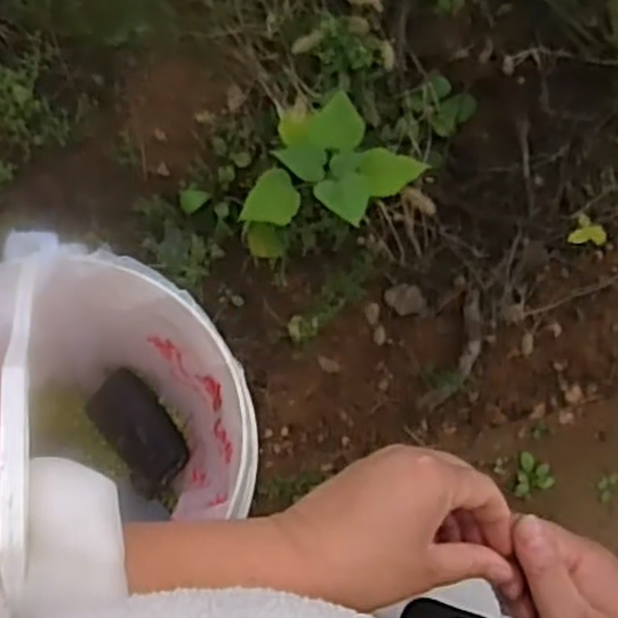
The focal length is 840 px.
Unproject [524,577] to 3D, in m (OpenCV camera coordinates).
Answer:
(0.105, 0.133, 0.423)

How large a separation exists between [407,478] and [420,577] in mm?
47

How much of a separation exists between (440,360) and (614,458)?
12.73 inches

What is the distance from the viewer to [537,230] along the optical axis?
129.8 centimetres

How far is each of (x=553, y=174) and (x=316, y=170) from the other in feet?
1.568

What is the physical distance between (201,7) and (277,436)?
0.664 metres

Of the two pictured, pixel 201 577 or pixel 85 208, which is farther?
pixel 85 208

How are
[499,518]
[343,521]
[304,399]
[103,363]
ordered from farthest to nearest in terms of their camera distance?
1. [304,399]
2. [103,363]
3. [499,518]
4. [343,521]

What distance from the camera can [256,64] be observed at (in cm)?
107.9

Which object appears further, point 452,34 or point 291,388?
point 291,388

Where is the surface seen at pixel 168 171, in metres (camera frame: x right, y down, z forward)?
(-0.195, -0.188, 1.155)

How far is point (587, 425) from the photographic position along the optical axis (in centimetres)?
138.8

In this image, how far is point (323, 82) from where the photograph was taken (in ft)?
3.412

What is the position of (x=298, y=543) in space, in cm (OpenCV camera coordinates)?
(-0.5, 10.5, 37.5)

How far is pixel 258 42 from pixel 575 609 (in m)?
0.848

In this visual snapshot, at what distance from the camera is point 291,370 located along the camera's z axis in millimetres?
1361

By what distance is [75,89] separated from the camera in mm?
1181

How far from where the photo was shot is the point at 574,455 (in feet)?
4.556

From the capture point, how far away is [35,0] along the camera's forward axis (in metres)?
1.190

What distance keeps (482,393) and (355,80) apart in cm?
58.5

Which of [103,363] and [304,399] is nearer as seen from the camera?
[103,363]

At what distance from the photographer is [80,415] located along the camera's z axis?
0.639 meters

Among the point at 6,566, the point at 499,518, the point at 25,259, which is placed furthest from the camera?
the point at 25,259
